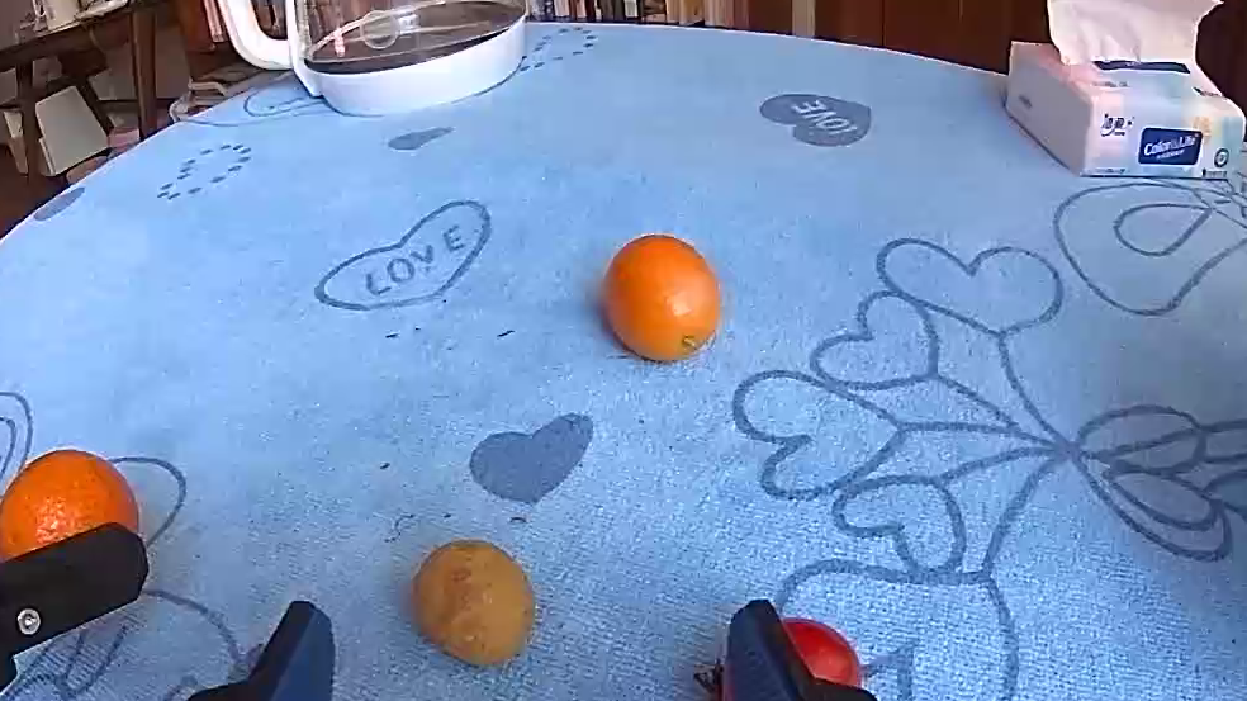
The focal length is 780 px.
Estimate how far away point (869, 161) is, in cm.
32.8
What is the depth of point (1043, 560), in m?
0.16
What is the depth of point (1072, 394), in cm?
20.4
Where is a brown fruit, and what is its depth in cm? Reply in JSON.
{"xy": [474, 602], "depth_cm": 16.2}
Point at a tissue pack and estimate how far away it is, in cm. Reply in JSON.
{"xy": [1122, 123], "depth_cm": 28.5}
